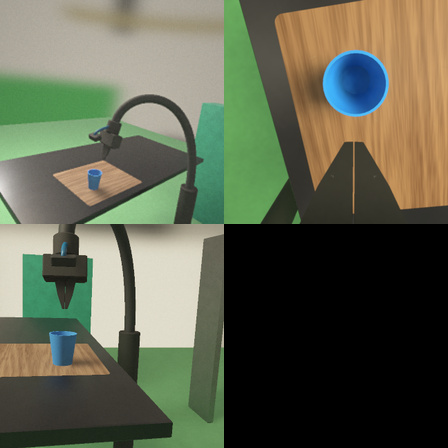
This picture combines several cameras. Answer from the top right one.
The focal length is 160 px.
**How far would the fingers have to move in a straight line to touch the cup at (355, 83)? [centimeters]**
14.4 centimeters

